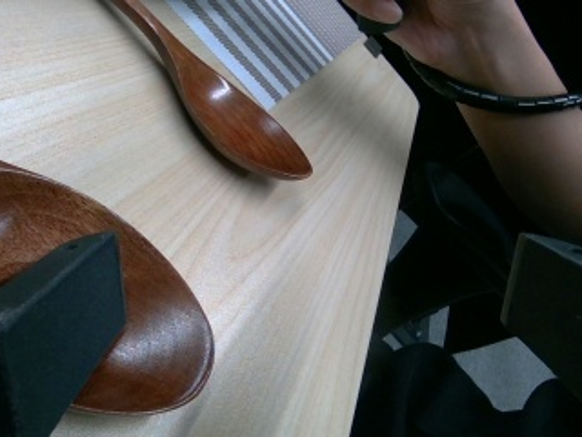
<question>Are the camera and the spot at pixel (75, 339) separated by more than 3 centimetres? Return a boolean.</question>
<answer>true</answer>
<question>Camera distance of the spot at pixel (224, 139)?</question>
<answer>about 14.9 centimetres</answer>
<question>For this image, determine the depth of the spot at pixel (571, 119).</question>
<answer>about 27.6 centimetres</answer>
